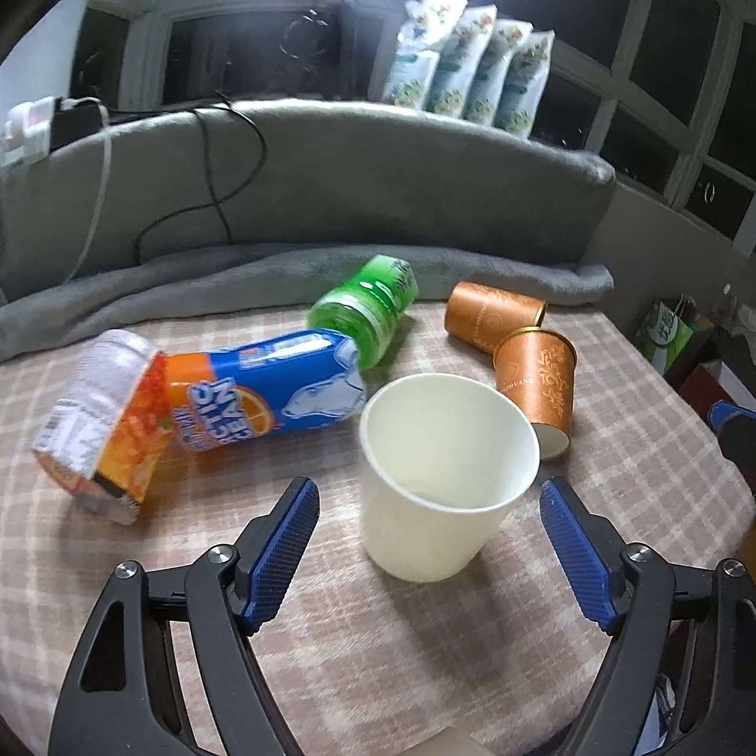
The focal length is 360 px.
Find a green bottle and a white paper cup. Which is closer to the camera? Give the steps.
Green bottle: at (364, 308), depth ≈ 24.6 cm
White paper cup: at (451, 452), depth ≈ 17.2 cm
Compare the depths: 17.2 < 24.6
Answer: white paper cup
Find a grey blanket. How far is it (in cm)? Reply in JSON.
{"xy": [248, 277], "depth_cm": 29.0}
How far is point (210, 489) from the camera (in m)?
0.186
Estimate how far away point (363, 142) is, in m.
0.278
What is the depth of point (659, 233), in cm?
50.3
